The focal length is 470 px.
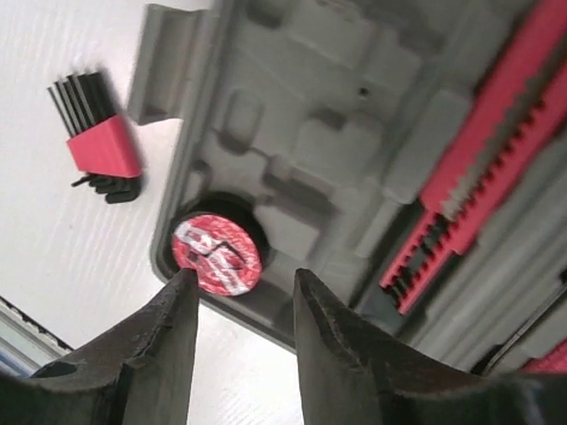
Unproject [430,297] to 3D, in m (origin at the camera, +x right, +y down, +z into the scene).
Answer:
(0.055, 0.032, 0.178)

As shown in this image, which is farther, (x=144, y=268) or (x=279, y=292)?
(x=144, y=268)

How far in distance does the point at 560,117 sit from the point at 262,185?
10.2 centimetres

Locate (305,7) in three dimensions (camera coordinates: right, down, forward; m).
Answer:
(0.006, -0.062, 0.143)

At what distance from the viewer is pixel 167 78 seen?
0.156 m

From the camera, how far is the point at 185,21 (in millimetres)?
146

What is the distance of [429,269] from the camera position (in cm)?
17.2

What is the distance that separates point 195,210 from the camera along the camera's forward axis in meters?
0.191

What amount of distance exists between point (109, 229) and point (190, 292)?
137 millimetres

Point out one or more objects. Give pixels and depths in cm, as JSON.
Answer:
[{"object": "grey plastic hinged tool case", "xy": [342, 94], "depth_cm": 16.1}, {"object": "round red-and-black disc", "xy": [214, 255], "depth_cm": 19.6}]

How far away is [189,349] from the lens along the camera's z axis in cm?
11.9

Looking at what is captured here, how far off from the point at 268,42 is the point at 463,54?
0.062m

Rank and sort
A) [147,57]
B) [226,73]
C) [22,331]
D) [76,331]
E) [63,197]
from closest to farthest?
[147,57], [226,73], [63,197], [76,331], [22,331]

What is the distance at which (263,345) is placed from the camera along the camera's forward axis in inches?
9.59

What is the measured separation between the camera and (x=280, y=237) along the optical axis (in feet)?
0.629

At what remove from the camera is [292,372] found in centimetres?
24.7

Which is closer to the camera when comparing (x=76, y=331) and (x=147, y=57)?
(x=147, y=57)

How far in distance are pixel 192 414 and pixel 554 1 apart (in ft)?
0.919
